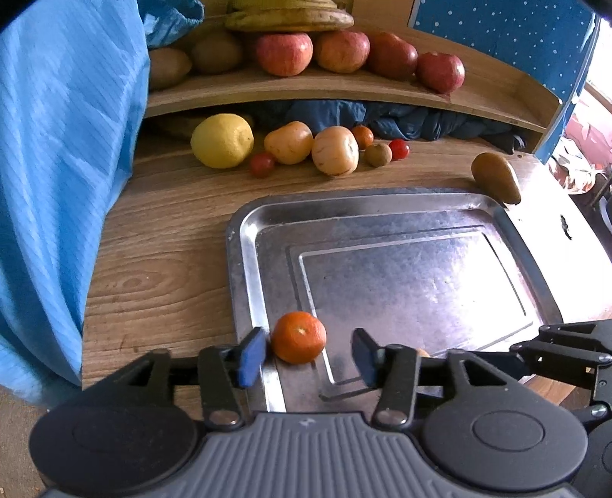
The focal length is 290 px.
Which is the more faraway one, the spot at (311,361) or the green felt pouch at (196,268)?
I don't see any green felt pouch in this image.
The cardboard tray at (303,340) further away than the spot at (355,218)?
This image doesn't seem to have a cardboard tray in it.
is there a steel tray here
Yes.
Where in the image can you see the lemon?
(222,141)
Where along the depth axis is the brown pear at (496,183), counting from the camera?
I'd say 26.9cm.
